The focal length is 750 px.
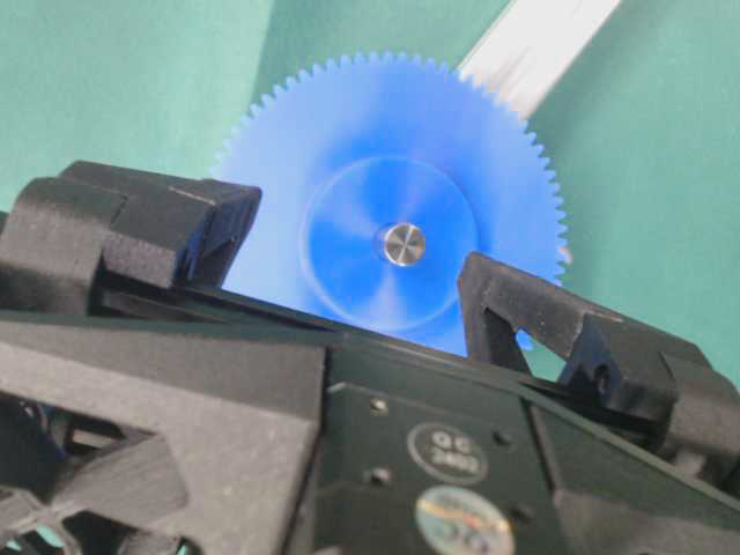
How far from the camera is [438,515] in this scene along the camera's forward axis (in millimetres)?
79

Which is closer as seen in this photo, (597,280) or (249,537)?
(249,537)

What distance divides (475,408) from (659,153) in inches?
8.38

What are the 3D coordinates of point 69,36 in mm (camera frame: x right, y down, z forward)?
(-97, -82, 246)

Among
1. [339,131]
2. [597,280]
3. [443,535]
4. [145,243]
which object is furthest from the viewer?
[597,280]

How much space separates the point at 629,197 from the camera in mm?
278

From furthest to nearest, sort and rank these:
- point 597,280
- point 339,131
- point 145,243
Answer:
1. point 597,280
2. point 339,131
3. point 145,243

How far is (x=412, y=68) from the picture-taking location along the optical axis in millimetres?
212

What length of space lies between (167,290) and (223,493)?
0.048 meters

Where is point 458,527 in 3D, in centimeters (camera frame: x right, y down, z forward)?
(1.0, 2.5, 7.8)

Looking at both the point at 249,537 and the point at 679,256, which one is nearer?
the point at 249,537

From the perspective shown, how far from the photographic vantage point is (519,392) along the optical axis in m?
0.107

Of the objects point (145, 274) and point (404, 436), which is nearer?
point (404, 436)

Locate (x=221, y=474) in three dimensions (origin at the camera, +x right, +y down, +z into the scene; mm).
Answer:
(-17, 22, 90)

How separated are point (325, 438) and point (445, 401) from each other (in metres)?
0.019

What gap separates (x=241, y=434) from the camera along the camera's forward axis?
0.296 feet

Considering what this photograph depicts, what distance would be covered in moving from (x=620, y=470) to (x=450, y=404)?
2.4cm

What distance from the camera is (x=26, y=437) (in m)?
0.099

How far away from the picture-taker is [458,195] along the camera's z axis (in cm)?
21.3

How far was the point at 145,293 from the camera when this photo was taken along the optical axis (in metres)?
0.127

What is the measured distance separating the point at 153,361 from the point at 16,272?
0.036 metres

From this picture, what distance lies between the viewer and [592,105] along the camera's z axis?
10.75 inches

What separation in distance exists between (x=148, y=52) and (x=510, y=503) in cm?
21.2
